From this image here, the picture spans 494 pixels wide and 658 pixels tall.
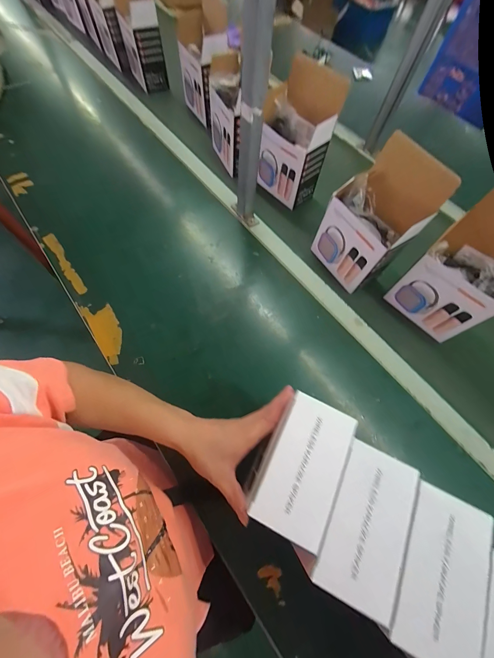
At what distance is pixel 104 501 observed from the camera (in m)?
0.232

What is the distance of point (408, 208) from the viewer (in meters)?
0.434

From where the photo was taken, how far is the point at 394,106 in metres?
0.666

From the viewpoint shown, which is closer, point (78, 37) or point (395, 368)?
point (395, 368)

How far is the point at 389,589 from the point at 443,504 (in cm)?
10.3

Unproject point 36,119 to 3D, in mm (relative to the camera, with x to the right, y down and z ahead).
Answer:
(-626, -622, 769)

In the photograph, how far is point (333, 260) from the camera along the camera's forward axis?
1.814 ft

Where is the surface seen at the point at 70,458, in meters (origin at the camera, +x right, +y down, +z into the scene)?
(-0.159, 0.116, 0.233)

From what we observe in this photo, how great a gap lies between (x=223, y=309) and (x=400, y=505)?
0.396m

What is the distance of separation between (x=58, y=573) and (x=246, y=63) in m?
0.610

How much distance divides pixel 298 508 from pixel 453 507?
6.69 inches

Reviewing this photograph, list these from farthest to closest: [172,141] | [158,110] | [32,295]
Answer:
[32,295] > [158,110] > [172,141]

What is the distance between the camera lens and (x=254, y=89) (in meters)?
0.397

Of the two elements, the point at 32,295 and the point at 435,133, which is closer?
the point at 435,133

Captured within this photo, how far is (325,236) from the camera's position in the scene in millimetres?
540

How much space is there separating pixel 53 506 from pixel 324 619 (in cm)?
39.6

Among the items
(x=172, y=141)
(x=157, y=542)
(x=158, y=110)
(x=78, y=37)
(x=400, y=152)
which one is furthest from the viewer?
(x=78, y=37)

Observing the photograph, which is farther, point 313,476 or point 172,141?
point 172,141

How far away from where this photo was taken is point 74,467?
22.6 cm

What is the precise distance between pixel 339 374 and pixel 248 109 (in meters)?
0.478

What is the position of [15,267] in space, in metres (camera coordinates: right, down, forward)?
(-1.317, -0.353, 1.475)

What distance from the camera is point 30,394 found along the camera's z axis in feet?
0.867

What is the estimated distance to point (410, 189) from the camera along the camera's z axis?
1.393ft
